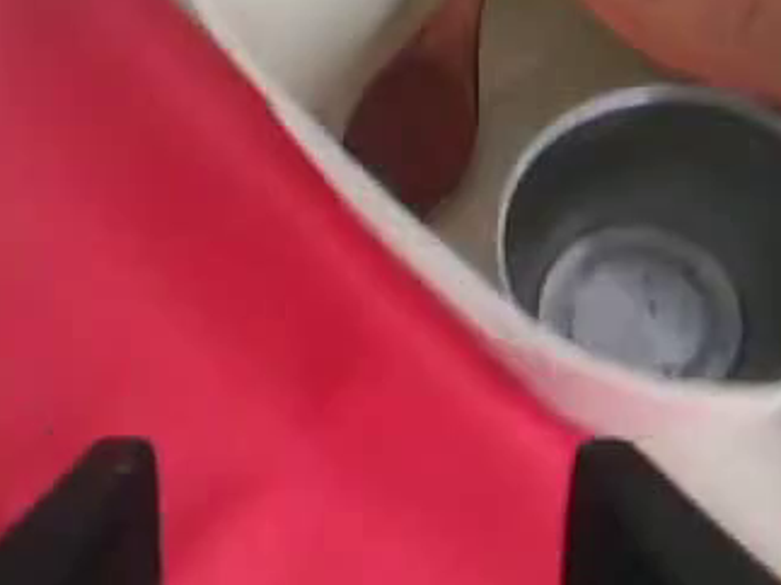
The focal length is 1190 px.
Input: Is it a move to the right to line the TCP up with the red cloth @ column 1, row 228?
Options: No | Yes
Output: No
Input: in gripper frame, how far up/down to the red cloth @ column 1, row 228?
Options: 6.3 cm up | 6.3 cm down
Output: 6.3 cm down
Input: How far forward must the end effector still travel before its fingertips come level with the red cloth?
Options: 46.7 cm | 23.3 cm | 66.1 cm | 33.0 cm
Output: 23.3 cm
